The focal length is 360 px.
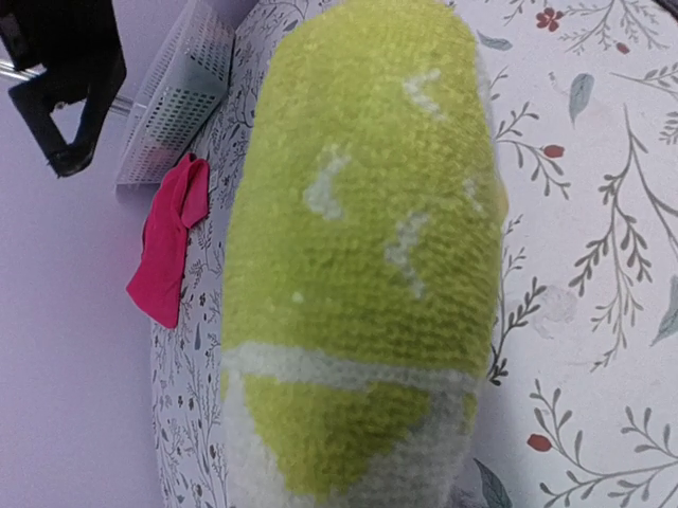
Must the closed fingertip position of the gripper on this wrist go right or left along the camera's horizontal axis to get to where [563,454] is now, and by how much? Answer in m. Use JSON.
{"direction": "right", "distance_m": 0.095}

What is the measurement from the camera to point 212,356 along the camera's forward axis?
0.353 m

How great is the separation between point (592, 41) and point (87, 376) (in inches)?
27.09

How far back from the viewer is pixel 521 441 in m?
0.130

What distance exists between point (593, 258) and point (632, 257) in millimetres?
18

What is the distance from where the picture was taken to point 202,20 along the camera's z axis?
1.482 ft

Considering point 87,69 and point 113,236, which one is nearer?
point 87,69

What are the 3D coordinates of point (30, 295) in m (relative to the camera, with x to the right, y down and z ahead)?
(-0.493, 0.075, 0.435)

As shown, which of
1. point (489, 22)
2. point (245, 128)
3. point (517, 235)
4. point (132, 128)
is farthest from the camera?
point (132, 128)

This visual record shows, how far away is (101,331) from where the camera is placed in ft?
1.643

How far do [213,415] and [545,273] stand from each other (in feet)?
1.084

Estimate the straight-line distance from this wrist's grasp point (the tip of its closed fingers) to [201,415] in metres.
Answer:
0.327

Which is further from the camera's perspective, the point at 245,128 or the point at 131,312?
the point at 131,312

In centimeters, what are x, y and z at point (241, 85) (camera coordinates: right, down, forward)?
(-13.4, -23.0, 46.1)

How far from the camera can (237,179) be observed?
0.389 meters

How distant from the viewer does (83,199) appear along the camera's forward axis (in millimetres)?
566

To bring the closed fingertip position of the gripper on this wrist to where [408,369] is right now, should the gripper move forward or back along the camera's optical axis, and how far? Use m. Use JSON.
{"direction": "back", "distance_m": 0.051}

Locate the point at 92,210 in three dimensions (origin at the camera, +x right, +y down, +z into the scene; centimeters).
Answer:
(-45.9, -7.4, 57.4)

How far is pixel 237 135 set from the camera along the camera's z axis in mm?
417

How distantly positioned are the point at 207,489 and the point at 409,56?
0.428m

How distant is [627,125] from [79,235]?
72.4cm

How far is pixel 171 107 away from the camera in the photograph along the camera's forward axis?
0.442 meters

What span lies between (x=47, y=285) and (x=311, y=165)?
2.075ft

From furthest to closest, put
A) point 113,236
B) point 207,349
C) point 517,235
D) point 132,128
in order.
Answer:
1. point 132,128
2. point 113,236
3. point 207,349
4. point 517,235

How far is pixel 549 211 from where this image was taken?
0.144 meters

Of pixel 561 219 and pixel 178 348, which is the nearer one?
pixel 561 219

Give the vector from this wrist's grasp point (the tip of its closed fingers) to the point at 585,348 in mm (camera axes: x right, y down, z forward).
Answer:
(102, -11, 27)
